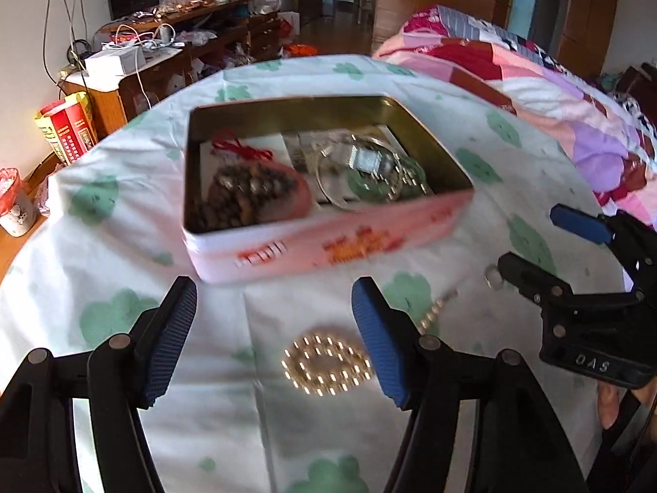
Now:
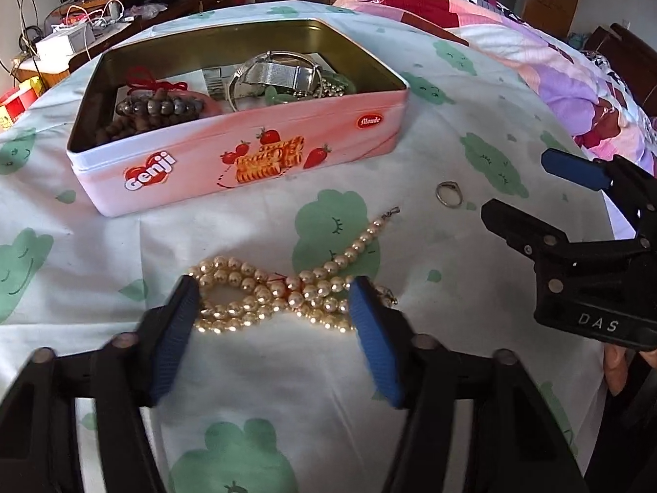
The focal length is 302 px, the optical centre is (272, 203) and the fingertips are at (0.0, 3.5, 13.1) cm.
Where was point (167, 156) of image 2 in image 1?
[279, 244]
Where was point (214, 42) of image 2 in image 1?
[296, 111]
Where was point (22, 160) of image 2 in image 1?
[106, 210]
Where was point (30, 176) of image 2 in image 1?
[121, 231]
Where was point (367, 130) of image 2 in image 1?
[438, 223]
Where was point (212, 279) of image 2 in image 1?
[314, 351]
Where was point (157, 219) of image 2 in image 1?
[259, 292]
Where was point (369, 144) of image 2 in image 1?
[435, 231]
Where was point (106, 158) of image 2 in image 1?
[224, 243]
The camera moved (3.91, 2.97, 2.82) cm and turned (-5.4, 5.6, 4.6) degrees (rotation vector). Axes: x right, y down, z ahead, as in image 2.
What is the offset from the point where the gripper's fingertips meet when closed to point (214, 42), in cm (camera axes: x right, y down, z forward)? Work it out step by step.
In image 1: (296, 111)
Lens distortion: too large to triangulate
Depth: about 23.5 cm
Right of the camera: about -5.2 cm
Down from the camera: about -14.2 cm
From the fingertips = (right, down, depth) - fingertips = (-5.2, -14.2, 23.5) - (0.0, 3.5, 13.1) = (-5.2, -17.7, 10.4) cm
Between the fingers? no
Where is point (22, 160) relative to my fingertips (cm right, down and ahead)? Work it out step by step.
In image 1: (106, 210)
Lens distortion: too large to triangulate
Depth: about 16.5 cm
Right of the camera: about -18.6 cm
Down from the camera: about -3.2 cm
From the fingertips = (right, down, depth) - fingertips = (-18.6, -3.2, 16.5) - (0.0, 3.5, 13.1) = (-18.6, -6.7, 3.4) cm
Between the fingers? no
